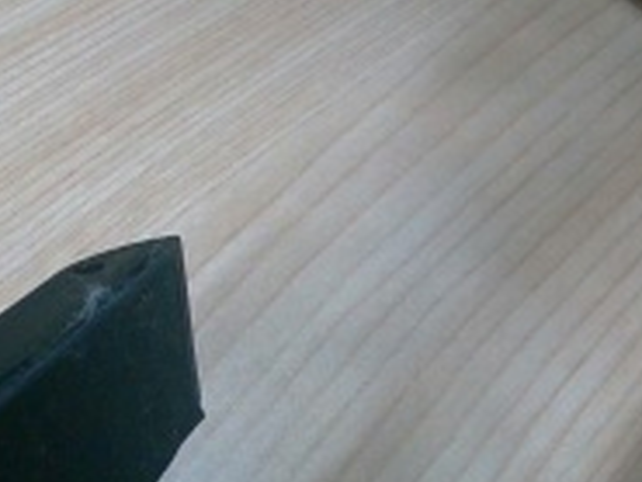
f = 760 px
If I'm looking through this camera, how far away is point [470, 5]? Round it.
7 in or so.
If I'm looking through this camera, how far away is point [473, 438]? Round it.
5 in or so.
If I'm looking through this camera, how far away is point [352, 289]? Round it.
6 in or so.
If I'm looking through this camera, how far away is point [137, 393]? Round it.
3 in or so.
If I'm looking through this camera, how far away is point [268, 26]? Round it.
7 in or so.
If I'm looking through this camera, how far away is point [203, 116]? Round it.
7 in or so.
